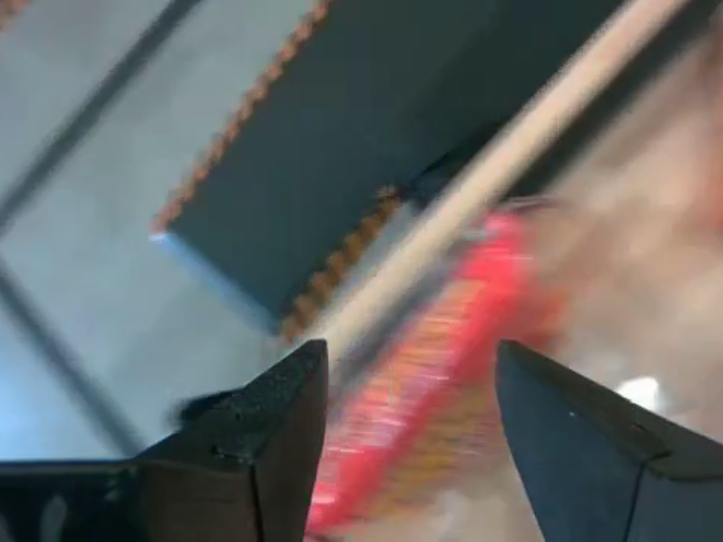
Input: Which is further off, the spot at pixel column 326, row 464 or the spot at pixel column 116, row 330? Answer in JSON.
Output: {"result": "spot at pixel column 116, row 330"}
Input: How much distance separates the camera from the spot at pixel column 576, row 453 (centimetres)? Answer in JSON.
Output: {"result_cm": 7.1}
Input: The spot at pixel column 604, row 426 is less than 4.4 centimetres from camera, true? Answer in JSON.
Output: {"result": false}
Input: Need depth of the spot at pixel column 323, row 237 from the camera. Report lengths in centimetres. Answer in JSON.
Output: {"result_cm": 114.3}
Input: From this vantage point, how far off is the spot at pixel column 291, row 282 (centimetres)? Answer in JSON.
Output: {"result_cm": 115.4}
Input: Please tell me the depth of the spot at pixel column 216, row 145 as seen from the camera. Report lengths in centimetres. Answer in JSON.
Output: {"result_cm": 124.6}
